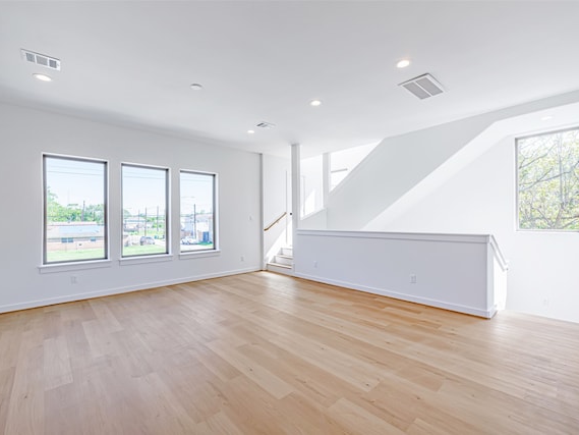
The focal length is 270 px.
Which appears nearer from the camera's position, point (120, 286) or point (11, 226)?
point (11, 226)

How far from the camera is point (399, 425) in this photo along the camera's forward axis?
1713 millimetres

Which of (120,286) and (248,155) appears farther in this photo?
(248,155)

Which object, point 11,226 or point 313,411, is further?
point 11,226

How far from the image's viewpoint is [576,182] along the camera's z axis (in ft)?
16.0

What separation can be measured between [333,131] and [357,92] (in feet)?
5.44

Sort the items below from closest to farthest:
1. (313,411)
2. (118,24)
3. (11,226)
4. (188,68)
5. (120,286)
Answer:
(313,411), (118,24), (188,68), (11,226), (120,286)

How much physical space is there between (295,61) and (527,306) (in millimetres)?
6138

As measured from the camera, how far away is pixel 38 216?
4080 mm

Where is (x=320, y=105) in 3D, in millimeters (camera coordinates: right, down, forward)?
(441, -1633, 3953)

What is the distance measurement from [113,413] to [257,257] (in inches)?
201

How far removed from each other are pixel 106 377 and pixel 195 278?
3.54 metres

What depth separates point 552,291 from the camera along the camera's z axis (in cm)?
500

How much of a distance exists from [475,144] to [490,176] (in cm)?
122

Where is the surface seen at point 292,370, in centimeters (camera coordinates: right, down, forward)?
(2, 132, 234)

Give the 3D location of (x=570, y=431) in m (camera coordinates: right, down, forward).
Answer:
(1.70, 1.30, 1.66)

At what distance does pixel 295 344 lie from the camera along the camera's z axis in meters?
2.82

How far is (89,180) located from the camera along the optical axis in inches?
182

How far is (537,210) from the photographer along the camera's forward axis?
5.23 m

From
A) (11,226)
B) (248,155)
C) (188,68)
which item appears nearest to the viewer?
(188,68)

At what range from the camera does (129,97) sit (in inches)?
142

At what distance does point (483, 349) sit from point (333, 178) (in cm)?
601

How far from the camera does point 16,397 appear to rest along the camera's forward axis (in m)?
1.99
